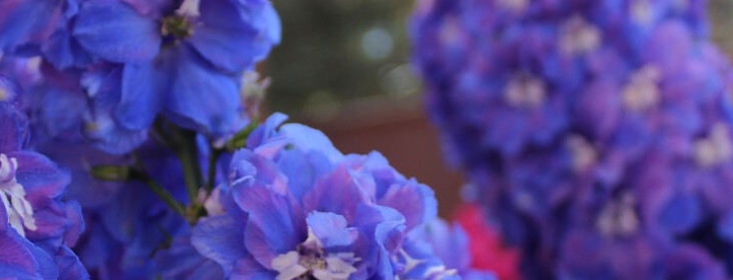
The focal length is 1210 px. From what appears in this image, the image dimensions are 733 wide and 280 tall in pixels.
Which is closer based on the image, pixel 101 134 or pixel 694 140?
pixel 101 134

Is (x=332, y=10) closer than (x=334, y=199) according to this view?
No

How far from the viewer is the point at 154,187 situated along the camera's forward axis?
0.57m

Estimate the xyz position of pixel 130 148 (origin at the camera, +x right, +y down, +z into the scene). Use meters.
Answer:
(-0.11, 0.00, 0.56)

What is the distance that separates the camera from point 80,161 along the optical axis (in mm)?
588

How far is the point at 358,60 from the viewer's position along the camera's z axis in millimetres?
10013

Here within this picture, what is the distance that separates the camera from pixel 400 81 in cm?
997

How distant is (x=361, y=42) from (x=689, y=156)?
9166mm

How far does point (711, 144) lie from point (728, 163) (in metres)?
0.02

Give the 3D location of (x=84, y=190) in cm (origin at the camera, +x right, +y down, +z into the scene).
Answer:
(-14, 2, 58)

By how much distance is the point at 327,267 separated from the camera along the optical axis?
1.60 feet

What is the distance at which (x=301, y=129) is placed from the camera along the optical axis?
1.77 feet

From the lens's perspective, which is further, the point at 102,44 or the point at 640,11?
the point at 640,11

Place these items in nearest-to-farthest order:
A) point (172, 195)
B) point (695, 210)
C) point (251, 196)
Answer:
point (251, 196) < point (172, 195) < point (695, 210)

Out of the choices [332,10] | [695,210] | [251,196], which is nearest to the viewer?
[251,196]

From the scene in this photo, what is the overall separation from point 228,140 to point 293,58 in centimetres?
942

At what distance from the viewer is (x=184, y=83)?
0.56 metres

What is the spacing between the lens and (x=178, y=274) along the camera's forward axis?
0.52 m

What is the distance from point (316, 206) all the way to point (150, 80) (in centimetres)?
12

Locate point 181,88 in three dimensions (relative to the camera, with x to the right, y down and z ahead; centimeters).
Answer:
(-9, -2, 56)

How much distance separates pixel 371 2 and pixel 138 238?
9.54m

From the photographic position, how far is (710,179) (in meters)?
0.97

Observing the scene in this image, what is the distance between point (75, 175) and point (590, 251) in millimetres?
508
